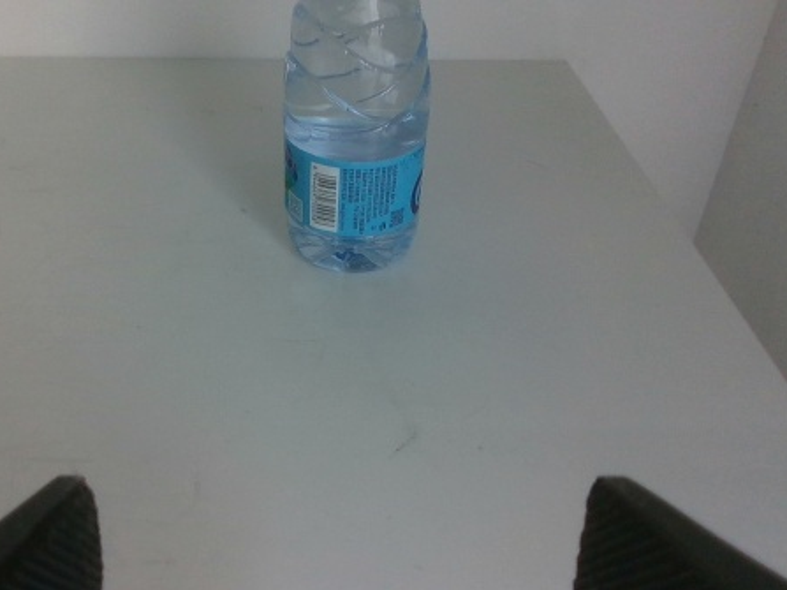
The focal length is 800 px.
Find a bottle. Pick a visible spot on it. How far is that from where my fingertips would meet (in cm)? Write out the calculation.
Where the fingertips would meet: at (344, 527), depth: about 11.9 cm
Bottle: at (358, 67), depth: about 32.1 cm
Ahead = object depth - fingertip depth = 32.1 - 11.9 = 20.2 cm
Right of the fingertips: about 1.7 cm
Down from the fingertips: about -13.1 cm
Total distance = sqrt(ahead^2 + right^2 + down^2) = sqrt(20.2^2 + 1.7^2 + (-13.1)^2) = 24.1 cm
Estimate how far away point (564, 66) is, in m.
0.580
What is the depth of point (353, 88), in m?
0.324
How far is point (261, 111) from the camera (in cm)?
52.1
